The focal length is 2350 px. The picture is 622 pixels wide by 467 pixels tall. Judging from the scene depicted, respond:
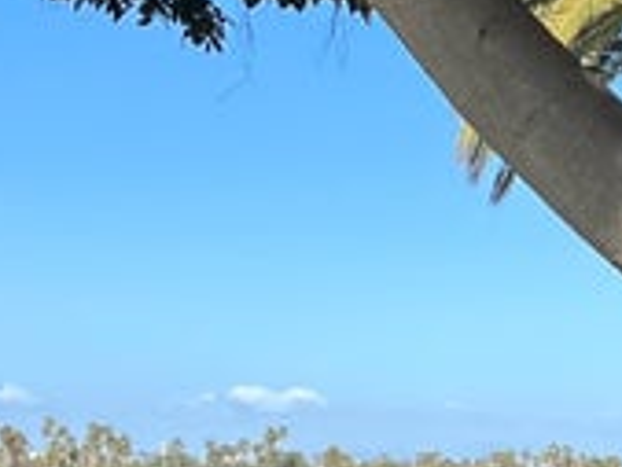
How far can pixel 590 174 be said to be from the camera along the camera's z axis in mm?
4379

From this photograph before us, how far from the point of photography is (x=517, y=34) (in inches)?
177

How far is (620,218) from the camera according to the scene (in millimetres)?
4341

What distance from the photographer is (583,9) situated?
17157mm

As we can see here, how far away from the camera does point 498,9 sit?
4.53m
